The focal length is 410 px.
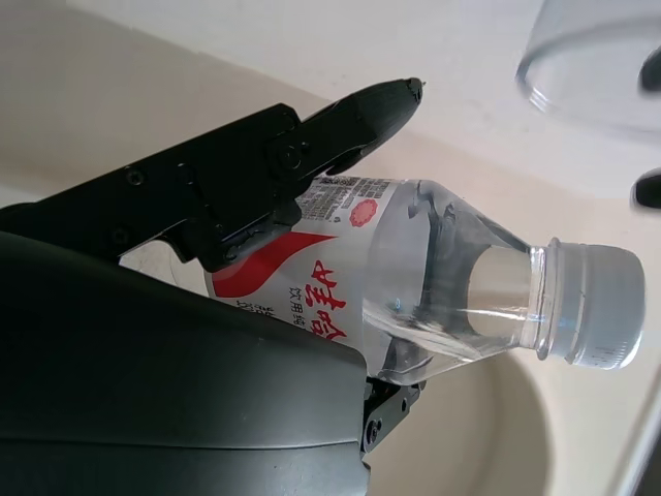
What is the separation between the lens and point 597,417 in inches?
24.21

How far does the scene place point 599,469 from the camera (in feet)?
1.99

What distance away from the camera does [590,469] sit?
23.82 inches

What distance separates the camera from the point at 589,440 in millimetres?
611

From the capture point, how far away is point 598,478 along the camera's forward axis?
0.60 meters

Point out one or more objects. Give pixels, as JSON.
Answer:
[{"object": "clear water bottle", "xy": [413, 259]}, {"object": "white cap", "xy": [594, 311]}]

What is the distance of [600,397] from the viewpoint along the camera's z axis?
2.027 feet

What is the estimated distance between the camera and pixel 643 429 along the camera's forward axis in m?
0.61
